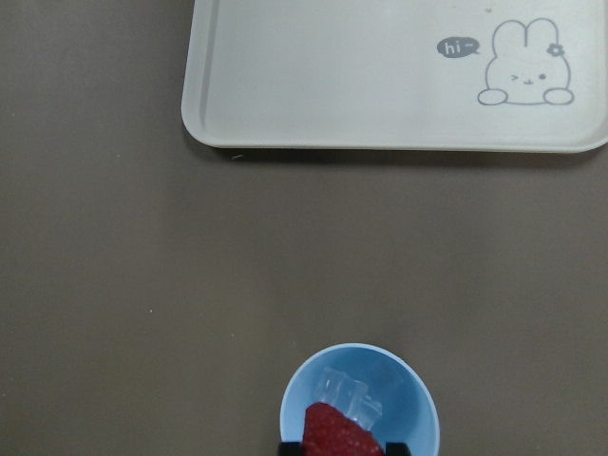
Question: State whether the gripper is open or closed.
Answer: Closed around a red object

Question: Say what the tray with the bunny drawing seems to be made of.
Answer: Smooth, hard plastic

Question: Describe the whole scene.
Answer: A white tray with a winking bunny drawing and a speech bubble saying "hi" lies at the top of a plain grey-brown surface. Below it is a round light blue container with some clear, ice-like pieces inside. A red object is at the bottom edge, in front of the container, with dark gripper tips on either side of it.

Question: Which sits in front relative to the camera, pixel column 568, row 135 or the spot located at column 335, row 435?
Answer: The closer one is the spot located at column 335, row 435.

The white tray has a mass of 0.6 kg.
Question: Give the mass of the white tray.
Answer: The white tray has a mass of 0.6 kg.

